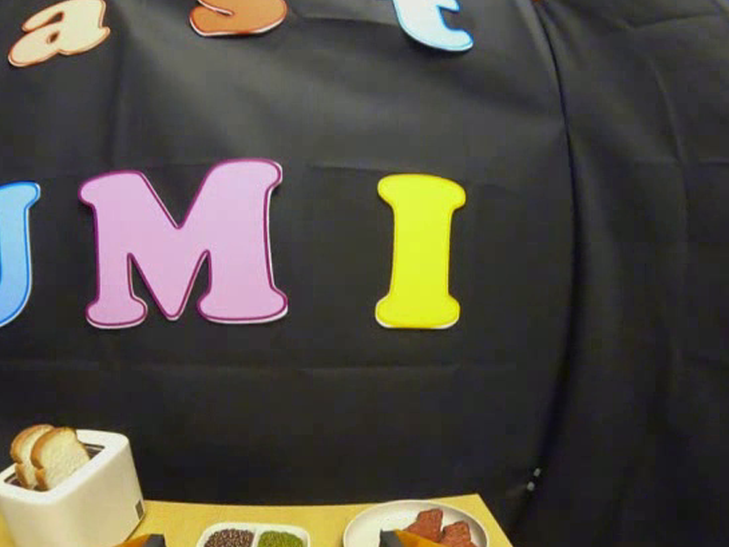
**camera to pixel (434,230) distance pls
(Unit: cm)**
76.7 cm

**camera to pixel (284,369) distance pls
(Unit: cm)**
70.9 cm

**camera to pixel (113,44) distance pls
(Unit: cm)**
65.8 cm

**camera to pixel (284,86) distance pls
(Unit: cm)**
72.4 cm

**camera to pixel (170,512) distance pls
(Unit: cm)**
52.7 cm

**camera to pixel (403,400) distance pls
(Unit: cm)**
75.1 cm

